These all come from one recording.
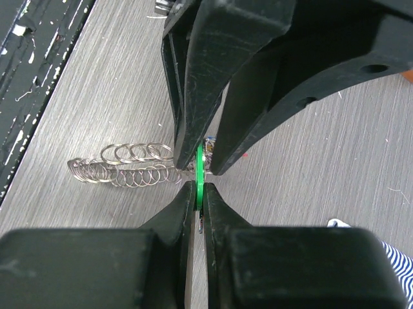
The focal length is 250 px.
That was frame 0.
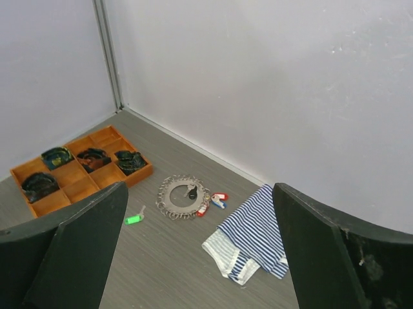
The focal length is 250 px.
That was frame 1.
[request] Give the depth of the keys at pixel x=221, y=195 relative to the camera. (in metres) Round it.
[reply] Approx. 0.80m.
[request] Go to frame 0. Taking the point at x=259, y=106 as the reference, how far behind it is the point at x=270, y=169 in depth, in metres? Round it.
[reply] Approx. 0.24m.
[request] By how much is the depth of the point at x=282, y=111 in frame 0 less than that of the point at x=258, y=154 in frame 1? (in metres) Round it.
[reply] 0.69m.
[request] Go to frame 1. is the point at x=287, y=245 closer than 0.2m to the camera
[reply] Yes.
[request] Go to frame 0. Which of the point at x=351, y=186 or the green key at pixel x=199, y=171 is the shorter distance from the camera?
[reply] The green key at pixel x=199, y=171.
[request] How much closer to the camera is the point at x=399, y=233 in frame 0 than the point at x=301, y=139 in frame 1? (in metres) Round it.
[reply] 0.27m.
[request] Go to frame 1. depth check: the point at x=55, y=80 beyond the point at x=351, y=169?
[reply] Yes.
